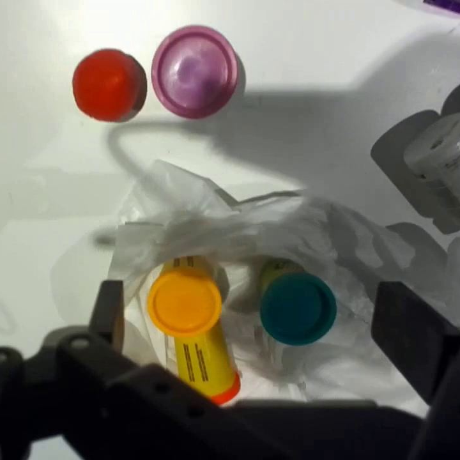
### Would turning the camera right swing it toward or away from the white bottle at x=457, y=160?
Toward

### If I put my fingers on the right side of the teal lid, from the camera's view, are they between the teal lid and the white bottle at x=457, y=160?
Yes

